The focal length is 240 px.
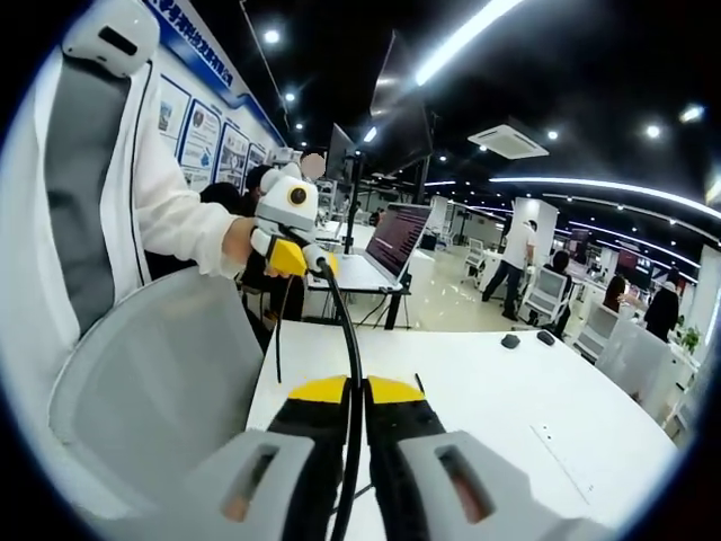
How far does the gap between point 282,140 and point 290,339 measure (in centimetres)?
492.4

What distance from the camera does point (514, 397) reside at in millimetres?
443

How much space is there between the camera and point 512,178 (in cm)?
405.4

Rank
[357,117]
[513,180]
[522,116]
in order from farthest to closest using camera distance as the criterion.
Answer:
[513,180]
[357,117]
[522,116]

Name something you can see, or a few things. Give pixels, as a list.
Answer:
- cable (352, 441)

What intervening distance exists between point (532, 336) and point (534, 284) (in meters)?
1.931

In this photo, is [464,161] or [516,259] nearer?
[516,259]

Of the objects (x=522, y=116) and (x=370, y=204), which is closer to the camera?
(x=522, y=116)

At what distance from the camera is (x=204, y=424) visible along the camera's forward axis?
0.242m

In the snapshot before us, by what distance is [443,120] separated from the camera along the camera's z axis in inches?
115.12

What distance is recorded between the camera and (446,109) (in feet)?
8.508

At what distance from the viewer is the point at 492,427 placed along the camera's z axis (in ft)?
1.157

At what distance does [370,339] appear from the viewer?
0.649 m

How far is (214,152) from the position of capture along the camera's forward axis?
2.045 metres

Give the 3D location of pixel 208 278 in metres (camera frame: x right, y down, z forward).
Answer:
(-0.279, 0.013, 0.376)

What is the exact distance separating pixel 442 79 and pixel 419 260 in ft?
6.957

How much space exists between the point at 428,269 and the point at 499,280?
2.022 m

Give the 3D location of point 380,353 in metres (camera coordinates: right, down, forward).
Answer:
(0.053, 0.212, 0.592)
